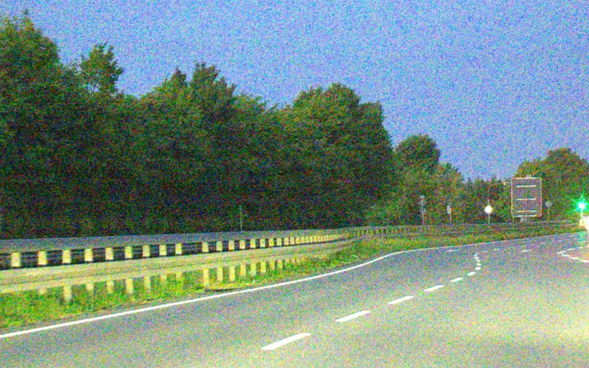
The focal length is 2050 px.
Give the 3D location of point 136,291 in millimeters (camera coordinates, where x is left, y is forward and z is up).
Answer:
(2625, 34078, -1768)

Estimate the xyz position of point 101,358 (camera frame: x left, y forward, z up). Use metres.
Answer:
(1.96, 20.88, -1.77)

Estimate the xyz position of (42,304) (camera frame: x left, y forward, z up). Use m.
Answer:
(3.54, 28.81, -1.68)

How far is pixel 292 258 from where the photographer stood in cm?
5082

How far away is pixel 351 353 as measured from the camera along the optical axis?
21747mm

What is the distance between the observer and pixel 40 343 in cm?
2281

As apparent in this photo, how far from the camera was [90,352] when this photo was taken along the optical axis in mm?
21882

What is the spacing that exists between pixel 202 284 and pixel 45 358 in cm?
1685

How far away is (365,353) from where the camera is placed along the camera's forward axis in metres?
21.7

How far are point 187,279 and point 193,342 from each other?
14.8m

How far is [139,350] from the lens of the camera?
21968 mm

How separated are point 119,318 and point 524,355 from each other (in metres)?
8.89

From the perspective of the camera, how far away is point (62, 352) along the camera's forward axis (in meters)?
21.9

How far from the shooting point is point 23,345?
22.9 meters

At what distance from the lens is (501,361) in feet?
67.3
